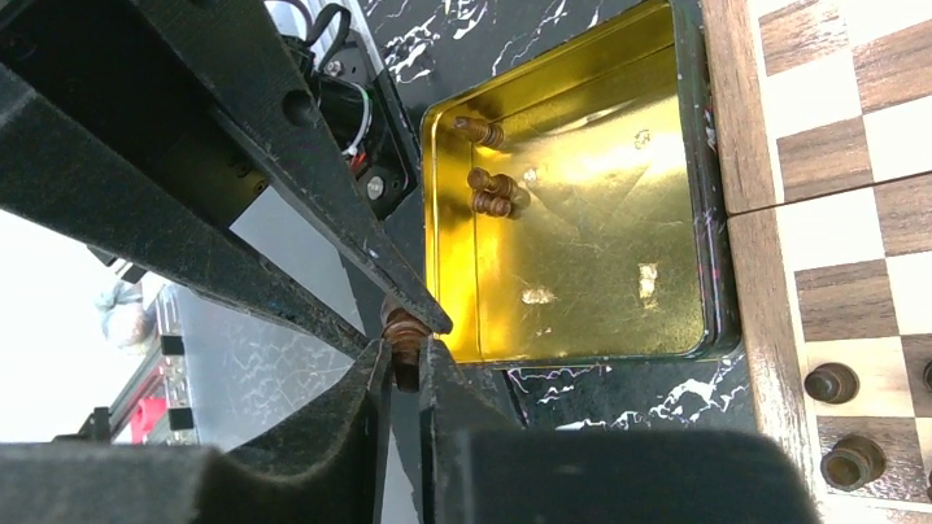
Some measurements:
Query: How much farther forward along the approach axis is the gold tray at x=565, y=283 than the fingertips?
A) 26.0 cm
B) 13.3 cm
C) 50.7 cm
Result: B) 13.3 cm
Query: What is the fingertip distance to the board at x=848, y=43?
A) 10.5 cm
B) 22.5 cm
Result: B) 22.5 cm
Query: lateral offset of the gold tray from the end effector's fingertips.
A) 8.8 cm left
B) 8.8 cm right
Result: B) 8.8 cm right
